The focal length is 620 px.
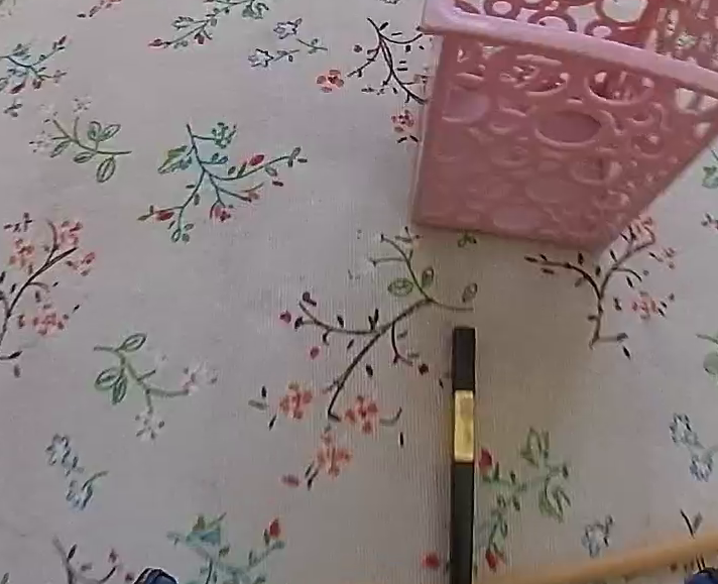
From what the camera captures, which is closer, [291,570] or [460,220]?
[291,570]

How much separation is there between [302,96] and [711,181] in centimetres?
16.1

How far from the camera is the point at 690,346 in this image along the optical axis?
194 mm

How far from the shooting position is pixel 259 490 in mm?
176

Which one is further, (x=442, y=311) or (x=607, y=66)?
(x=442, y=311)

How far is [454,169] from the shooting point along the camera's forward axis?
0.17 metres

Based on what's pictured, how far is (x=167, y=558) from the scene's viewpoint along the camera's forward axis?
0.17m

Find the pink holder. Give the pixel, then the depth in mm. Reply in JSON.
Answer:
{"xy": [578, 81], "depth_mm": 125}

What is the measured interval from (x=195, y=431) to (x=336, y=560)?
2.27 inches

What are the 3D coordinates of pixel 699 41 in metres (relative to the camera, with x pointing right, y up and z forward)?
(0.086, 0.071, 0.138)

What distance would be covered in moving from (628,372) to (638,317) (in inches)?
0.81

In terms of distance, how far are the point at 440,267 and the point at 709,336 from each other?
0.10 m

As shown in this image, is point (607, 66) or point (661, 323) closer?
point (607, 66)

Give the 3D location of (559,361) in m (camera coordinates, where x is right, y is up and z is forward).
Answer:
(0.064, -0.021, 0.192)

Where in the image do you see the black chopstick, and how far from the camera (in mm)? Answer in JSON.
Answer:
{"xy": [460, 553], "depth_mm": 166}

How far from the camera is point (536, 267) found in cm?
20.3

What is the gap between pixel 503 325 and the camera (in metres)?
0.20

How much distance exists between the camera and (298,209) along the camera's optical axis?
20.8cm

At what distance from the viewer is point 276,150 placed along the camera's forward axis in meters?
0.21
